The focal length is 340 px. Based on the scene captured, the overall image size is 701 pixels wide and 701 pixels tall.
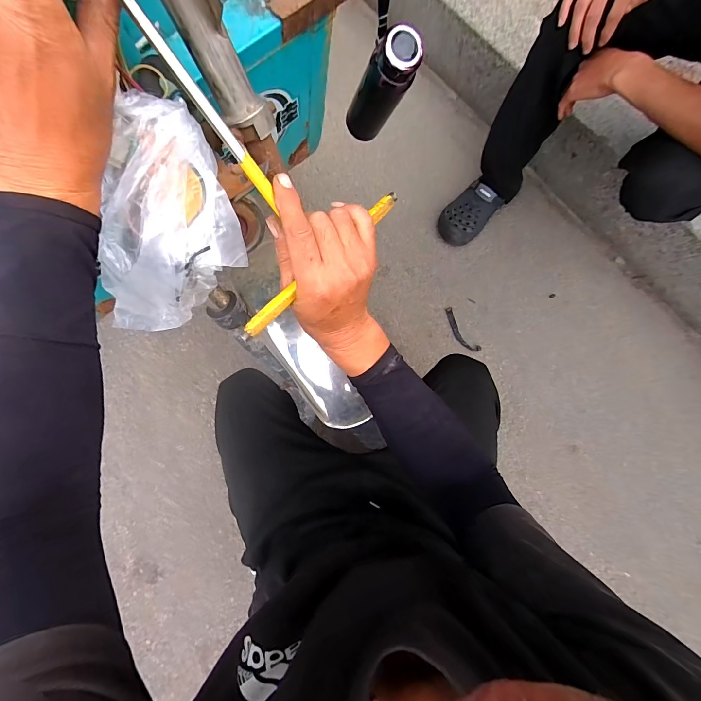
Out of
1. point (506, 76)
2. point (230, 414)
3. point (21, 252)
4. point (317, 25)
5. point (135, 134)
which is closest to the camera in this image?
point (21, 252)

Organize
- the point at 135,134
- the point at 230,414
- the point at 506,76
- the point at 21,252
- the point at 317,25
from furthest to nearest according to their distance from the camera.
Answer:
the point at 506,76, the point at 230,414, the point at 317,25, the point at 135,134, the point at 21,252

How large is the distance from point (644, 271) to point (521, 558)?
100.8 cm

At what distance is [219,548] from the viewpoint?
857 mm

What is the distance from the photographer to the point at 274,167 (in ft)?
1.257

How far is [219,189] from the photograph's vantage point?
0.283m

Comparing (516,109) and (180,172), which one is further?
(516,109)

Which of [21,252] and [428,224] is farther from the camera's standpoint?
[428,224]

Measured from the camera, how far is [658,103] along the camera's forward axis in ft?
1.759

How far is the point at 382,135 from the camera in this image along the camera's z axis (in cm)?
103.1

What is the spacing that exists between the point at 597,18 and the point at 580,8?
0.031 metres

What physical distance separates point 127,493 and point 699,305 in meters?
1.562

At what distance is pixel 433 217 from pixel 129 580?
48.00 inches

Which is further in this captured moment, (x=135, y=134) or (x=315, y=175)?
(x=315, y=175)

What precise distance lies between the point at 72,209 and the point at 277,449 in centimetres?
50.7

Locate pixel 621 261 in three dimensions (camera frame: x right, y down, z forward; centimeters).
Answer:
(76.7, -25.2, 96.4)

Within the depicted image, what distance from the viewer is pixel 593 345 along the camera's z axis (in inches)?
37.46

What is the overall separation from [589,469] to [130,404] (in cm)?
122.4

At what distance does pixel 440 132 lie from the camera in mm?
1017

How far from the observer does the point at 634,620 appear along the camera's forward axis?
0.743ft

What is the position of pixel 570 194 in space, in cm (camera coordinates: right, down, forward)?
(63.4, -44.9, 98.2)

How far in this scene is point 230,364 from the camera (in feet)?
3.140

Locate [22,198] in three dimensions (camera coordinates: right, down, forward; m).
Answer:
(-0.200, -0.093, 0.208)
